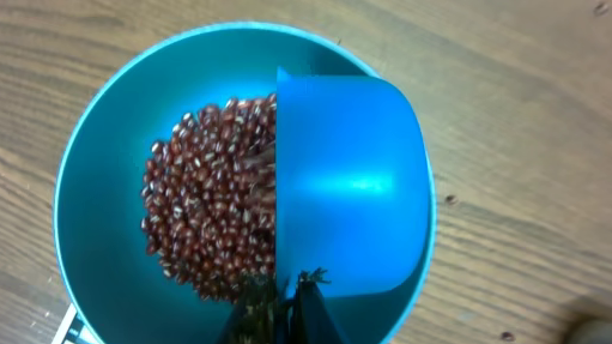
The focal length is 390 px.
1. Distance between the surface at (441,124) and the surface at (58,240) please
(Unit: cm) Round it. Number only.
25
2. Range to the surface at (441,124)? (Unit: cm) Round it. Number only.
28
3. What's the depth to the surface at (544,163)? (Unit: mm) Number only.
290
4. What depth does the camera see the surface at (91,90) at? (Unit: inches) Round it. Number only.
10
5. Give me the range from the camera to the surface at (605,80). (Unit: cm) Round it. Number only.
30
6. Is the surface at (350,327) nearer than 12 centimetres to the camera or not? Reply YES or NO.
NO
